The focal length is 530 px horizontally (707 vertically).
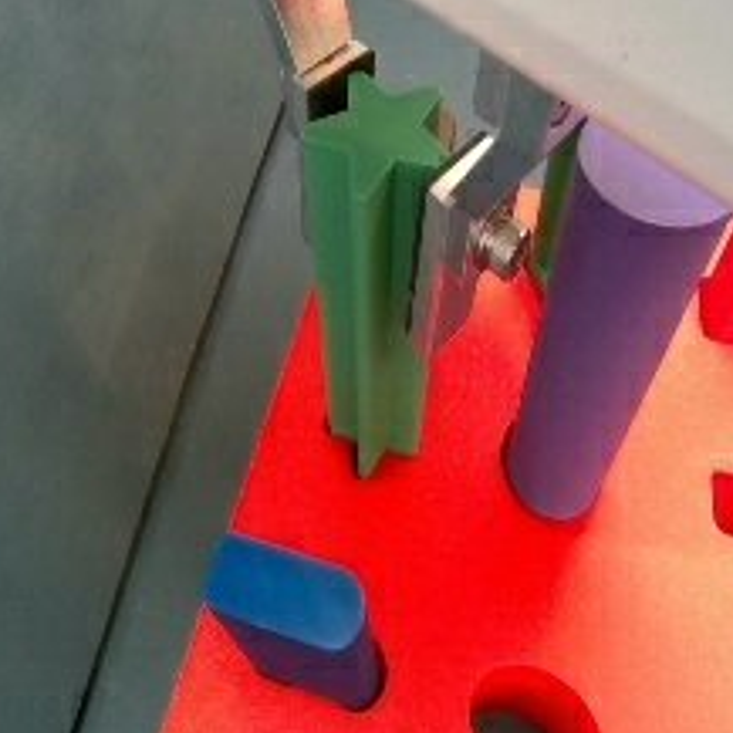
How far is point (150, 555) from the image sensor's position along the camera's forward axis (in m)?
0.237

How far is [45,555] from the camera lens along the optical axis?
20.8 centimetres

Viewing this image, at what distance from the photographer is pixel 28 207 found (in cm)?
23.7

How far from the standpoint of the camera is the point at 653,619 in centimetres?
16.4

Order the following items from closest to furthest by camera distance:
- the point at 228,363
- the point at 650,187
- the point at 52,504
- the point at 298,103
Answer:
the point at 650,187, the point at 298,103, the point at 52,504, the point at 228,363

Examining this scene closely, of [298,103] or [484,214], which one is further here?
[298,103]

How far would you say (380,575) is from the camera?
0.565ft

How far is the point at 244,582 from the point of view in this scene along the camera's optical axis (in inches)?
4.97

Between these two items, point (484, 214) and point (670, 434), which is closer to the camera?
point (484, 214)

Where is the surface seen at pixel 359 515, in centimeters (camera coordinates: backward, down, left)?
(-18.2, 3.8, 0.2)

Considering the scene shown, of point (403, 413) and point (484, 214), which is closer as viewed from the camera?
point (484, 214)

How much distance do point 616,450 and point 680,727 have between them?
59mm

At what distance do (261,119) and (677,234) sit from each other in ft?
1.019

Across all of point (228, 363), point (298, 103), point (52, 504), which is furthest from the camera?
point (228, 363)

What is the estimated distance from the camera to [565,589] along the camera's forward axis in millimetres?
169

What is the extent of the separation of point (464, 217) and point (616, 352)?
0.045 m

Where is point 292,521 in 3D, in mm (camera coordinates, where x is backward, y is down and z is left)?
(-180, 40, 25)

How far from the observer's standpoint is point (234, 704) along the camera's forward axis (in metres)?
0.158

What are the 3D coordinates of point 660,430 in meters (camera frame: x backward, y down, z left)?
(-0.193, 0.017, -0.106)

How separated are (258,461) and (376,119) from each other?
0.104m

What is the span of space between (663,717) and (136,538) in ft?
0.695

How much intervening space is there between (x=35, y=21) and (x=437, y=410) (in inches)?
9.81

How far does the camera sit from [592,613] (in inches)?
6.52
